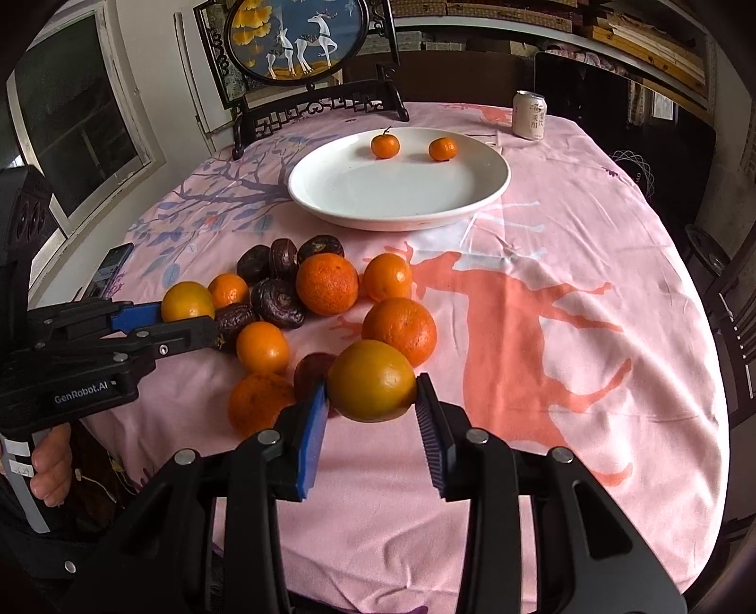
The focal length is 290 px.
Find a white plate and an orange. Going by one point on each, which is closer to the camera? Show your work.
White plate: at (339, 182), depth: about 33.7 cm
Orange: at (400, 322), depth: about 16.3 cm
Compare the depths: 16.3 < 33.7
Closer to the camera: orange
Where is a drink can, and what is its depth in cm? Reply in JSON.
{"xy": [528, 107], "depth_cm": 36.3}
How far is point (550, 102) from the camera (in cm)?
84.2
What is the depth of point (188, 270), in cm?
28.2
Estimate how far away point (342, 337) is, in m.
0.202
